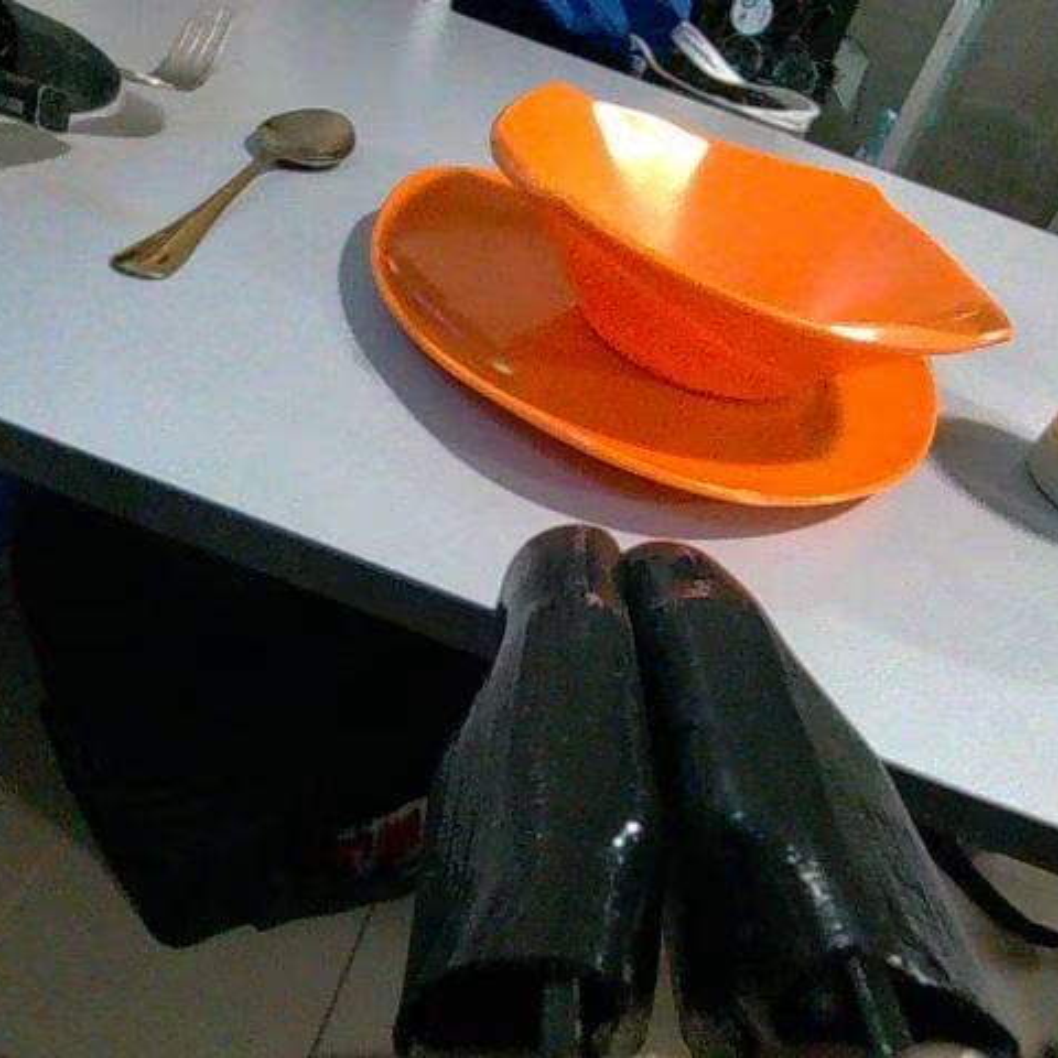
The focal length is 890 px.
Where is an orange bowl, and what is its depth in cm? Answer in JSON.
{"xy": [785, 276], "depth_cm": 37.3}
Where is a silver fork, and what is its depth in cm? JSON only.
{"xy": [188, 60], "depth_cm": 37.4}
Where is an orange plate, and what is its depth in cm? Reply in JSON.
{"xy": [468, 270], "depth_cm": 34.4}
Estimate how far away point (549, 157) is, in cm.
34.1
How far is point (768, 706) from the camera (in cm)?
6.6
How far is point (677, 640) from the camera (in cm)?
7.3
